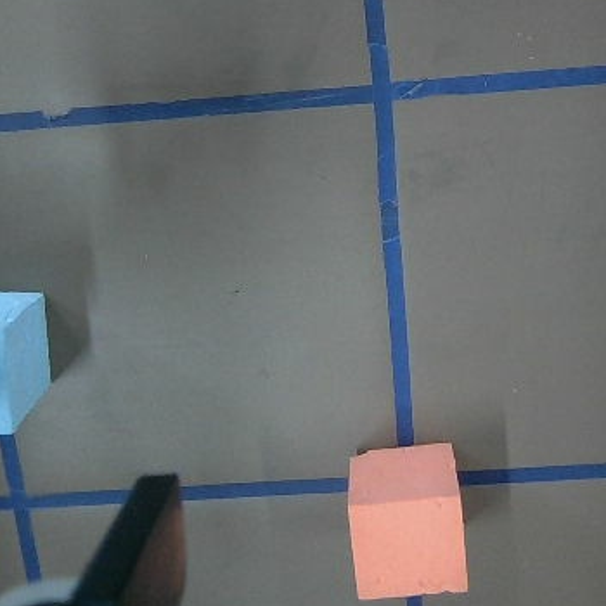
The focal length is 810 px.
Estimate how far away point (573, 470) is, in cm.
48.6
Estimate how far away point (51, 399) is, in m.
0.49
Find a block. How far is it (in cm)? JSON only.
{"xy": [402, 492], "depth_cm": 43.8}
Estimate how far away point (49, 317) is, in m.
0.48
